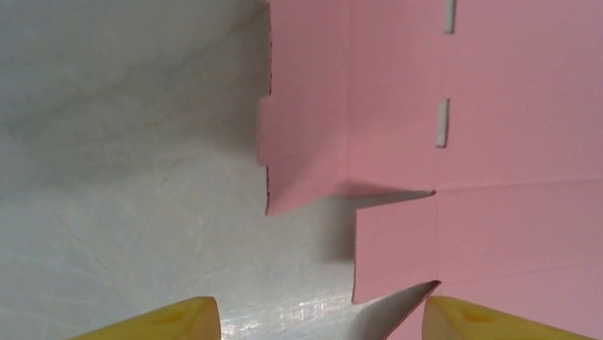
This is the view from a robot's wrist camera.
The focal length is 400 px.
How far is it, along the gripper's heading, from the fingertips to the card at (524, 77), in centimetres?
~10.3 cm.
